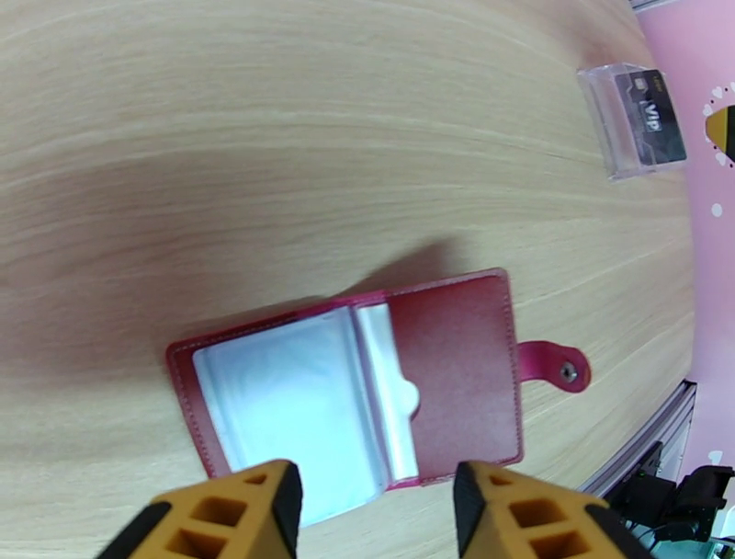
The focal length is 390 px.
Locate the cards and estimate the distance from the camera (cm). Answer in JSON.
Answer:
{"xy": [656, 118], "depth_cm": 25.3}

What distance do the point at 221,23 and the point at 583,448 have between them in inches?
15.40

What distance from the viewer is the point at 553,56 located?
25.0 cm

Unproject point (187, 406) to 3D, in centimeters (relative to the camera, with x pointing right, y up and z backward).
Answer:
(-7.3, -4.7, -13.6)

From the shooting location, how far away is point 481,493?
0.07 metres

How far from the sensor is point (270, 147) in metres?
0.16

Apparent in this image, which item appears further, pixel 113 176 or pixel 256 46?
pixel 256 46

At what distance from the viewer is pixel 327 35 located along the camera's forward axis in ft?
0.54

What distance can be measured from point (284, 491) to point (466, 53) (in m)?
0.25

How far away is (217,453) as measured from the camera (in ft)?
0.46

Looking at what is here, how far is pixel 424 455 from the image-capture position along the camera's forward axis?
0.18 meters

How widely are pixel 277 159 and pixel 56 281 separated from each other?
0.364ft

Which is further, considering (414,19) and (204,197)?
(414,19)

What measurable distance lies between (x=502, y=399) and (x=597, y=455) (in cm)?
20.7

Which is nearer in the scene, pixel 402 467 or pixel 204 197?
pixel 204 197

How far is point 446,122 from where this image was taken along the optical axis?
0.20 m

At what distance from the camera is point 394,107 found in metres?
0.18

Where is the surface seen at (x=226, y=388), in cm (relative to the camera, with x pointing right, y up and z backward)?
(-5.7, -3.9, -13.9)
